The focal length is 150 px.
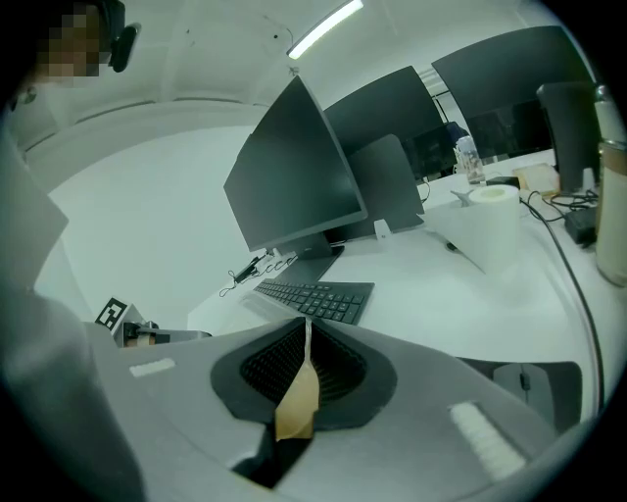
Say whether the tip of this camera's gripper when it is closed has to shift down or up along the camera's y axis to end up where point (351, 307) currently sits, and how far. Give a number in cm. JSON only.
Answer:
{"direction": "down", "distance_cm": 4.0}

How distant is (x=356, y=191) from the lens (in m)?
0.238

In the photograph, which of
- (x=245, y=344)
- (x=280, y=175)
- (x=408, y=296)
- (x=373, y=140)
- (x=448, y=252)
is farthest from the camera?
(x=373, y=140)

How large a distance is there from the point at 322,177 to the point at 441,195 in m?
0.514

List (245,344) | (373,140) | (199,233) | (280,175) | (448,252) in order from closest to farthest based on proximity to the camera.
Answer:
(245,344) < (448,252) < (280,175) < (373,140) < (199,233)

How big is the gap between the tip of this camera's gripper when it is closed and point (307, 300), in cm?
19.1

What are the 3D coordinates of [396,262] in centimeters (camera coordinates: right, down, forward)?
(17.4, 3.0, 28.6)

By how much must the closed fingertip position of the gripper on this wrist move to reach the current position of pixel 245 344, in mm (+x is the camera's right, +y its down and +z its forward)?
(-27, -4, -43)

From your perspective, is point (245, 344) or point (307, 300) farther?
point (307, 300)

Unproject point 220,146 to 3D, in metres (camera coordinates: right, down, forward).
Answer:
(-1.191, -1.308, 1.506)

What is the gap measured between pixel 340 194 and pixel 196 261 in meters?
1.525

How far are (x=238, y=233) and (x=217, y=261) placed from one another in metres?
0.376

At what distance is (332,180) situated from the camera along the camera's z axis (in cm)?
25.2

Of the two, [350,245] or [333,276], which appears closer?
[333,276]

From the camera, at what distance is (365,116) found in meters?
0.364

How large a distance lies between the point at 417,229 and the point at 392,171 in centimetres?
16.6

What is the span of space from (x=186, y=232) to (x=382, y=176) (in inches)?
64.28

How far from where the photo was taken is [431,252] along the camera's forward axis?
0.249 metres

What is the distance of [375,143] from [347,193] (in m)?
0.182

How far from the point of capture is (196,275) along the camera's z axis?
1.183m

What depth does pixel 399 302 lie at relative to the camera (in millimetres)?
199

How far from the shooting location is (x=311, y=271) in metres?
0.431

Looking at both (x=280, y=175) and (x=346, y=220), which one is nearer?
(x=346, y=220)

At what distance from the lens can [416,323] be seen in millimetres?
156

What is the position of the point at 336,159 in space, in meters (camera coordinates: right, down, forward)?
(0.040, -0.152, 0.230)

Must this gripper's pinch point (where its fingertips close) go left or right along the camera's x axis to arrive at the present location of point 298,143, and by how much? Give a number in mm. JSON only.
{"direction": "left", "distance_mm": 23}

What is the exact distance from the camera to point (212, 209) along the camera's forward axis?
1376 millimetres
